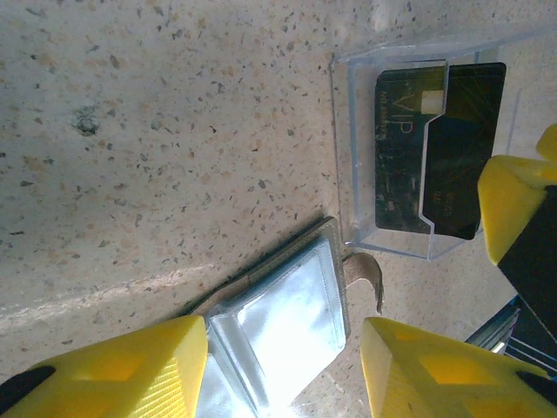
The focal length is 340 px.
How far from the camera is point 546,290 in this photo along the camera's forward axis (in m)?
0.111

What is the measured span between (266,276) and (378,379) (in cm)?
8.8

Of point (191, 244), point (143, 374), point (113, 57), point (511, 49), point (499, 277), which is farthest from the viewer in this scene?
point (499, 277)

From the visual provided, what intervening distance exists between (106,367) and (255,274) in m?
0.096

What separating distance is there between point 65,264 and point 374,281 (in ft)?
0.640

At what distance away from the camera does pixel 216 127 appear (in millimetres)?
129

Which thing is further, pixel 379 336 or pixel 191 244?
pixel 191 244

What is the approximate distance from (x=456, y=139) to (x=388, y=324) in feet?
0.398

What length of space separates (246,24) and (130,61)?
0.045m

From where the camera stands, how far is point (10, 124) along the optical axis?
0.297ft

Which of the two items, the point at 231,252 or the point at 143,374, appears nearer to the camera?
the point at 143,374

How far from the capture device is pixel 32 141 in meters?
0.095

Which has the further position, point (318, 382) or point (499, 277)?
point (499, 277)

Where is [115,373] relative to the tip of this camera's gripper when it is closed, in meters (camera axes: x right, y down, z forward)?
(-0.035, 0.000, -0.023)

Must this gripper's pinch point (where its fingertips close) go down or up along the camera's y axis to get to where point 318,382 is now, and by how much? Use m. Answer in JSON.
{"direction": "down", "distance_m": 0.089}

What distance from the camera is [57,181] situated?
101mm

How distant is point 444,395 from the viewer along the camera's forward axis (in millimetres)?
54

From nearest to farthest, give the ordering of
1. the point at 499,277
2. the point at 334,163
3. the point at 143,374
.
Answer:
the point at 143,374
the point at 334,163
the point at 499,277

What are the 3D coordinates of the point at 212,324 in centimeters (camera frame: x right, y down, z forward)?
(-2.8, 5.0, 14.5)

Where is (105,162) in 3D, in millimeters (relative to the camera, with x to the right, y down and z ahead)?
(-56, -15, 108)

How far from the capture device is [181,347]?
72mm

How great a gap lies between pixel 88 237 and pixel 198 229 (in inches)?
1.59

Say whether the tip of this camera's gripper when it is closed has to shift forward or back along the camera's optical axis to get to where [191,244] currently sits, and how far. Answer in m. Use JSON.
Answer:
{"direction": "forward", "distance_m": 0.045}

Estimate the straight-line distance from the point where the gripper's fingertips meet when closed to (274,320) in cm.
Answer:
7.6

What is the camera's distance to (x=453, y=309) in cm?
38.0

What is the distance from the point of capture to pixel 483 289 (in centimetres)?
43.2

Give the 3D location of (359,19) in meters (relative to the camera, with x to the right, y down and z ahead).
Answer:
(0.038, -0.088, 0.157)
